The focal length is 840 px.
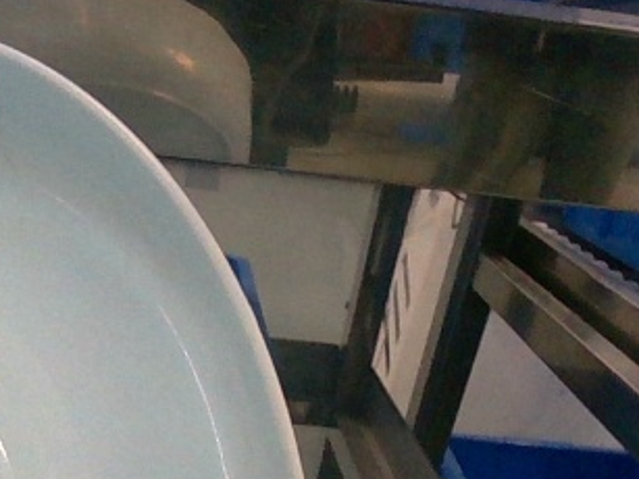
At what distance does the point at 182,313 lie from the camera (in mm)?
109

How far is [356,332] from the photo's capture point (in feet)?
3.433

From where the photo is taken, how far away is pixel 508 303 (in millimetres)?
883

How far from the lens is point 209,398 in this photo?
10.7 cm

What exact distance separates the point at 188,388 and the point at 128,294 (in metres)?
0.016

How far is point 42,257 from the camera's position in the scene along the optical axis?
0.404 feet

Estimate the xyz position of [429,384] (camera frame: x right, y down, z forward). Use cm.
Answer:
(13.4, 18.0, 104.0)

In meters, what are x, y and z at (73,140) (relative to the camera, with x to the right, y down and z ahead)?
(-0.034, -0.013, 0.114)

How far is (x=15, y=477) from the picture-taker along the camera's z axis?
11.7 cm

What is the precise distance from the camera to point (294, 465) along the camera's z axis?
3.53 inches

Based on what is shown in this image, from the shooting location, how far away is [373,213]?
1007mm

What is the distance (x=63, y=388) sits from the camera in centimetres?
11.9

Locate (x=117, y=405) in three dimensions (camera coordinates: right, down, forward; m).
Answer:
(-0.029, 0.024, 0.115)
